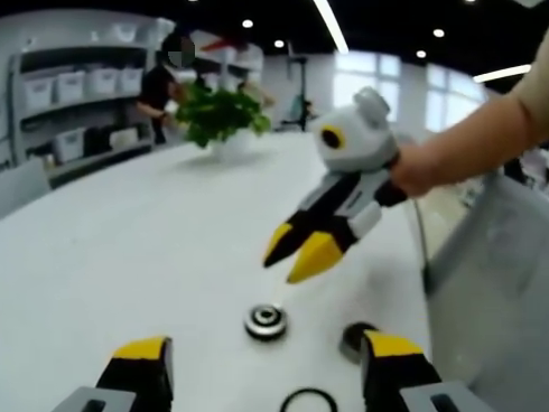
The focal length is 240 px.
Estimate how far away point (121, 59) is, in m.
1.75
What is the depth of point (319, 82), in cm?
418.2
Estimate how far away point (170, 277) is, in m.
0.29
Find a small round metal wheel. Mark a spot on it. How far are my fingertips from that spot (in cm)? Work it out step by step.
Where the fingertips would meet: at (269, 339), depth ~ 11.6 cm
Small round metal wheel: at (267, 321), depth ~ 21.0 cm
Ahead = object depth - fingertip depth = 21.0 - 11.6 = 9.4 cm
Right of the fingertips ~ 0.1 cm
Down from the fingertips ~ 2.9 cm
Total distance = sqrt(ahead**2 + right**2 + down**2) = sqrt(9.4**2 + 0.1**2 + 2.9**2) = 9.8 cm
